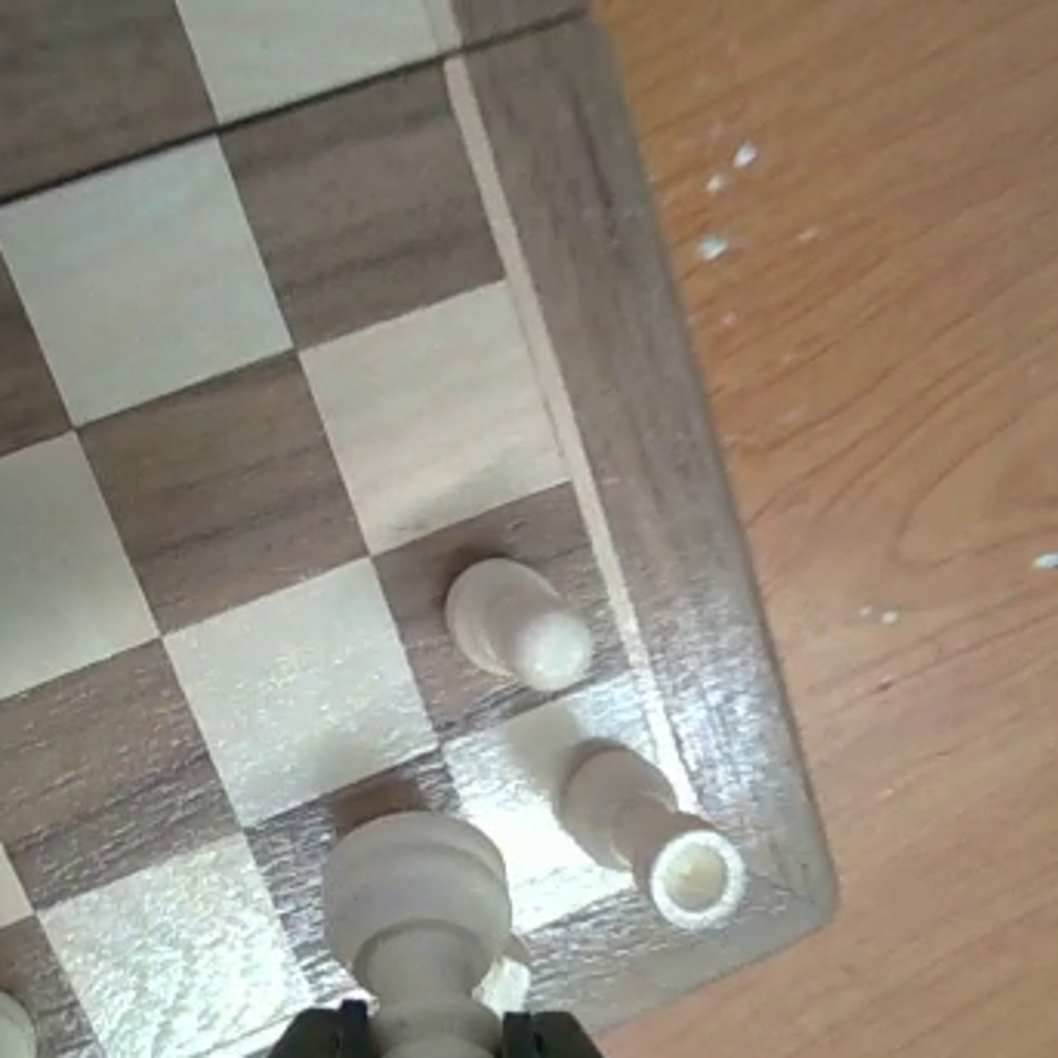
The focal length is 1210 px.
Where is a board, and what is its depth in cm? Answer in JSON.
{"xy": [195, 303], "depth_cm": 15.6}
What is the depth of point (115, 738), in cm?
16.4
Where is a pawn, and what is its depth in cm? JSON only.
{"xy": [414, 886], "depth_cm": 10.3}
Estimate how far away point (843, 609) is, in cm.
21.4
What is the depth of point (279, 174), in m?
0.155
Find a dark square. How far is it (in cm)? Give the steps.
Pixel: (217, 473)
Edge pixels: (121, 531), (331, 450)
Size in the image = √((331 - 121)² + (531 - 450)²) = 225 px
Physical size ≈ 3.0 cm
Depth = focal length × physical size / size in the image = 1210 × 3.0 / 225 = 16.1 cm
